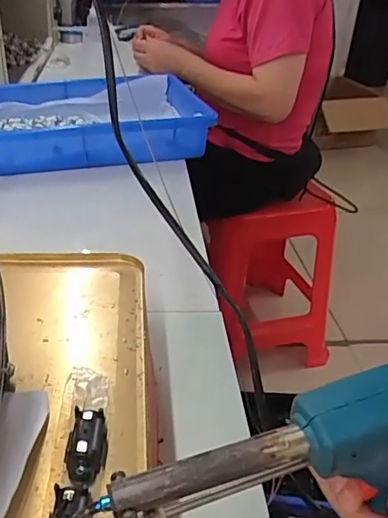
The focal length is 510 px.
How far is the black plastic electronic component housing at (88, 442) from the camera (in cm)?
24.0
